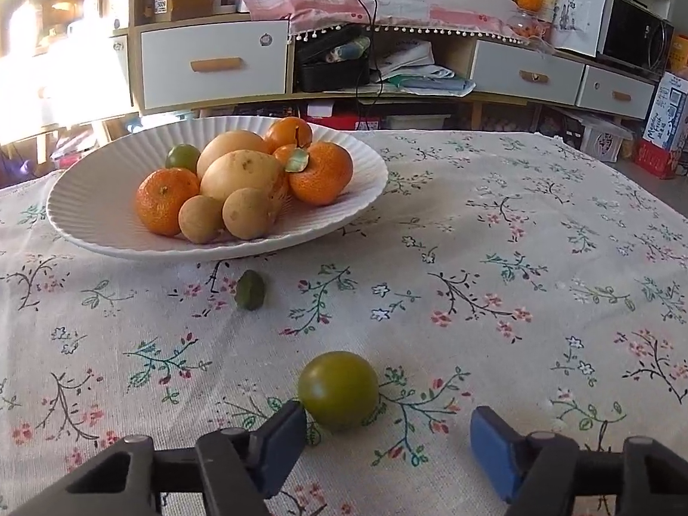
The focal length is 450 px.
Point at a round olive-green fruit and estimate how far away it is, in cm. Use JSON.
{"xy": [339, 389], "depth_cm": 15.5}
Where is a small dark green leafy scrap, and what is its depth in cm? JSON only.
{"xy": [250, 290], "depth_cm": 21.9}
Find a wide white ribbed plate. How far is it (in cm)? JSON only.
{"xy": [366, 183], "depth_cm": 25.6}
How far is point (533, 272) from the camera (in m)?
0.26
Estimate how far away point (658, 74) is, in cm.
141.0
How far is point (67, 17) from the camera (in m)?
0.72
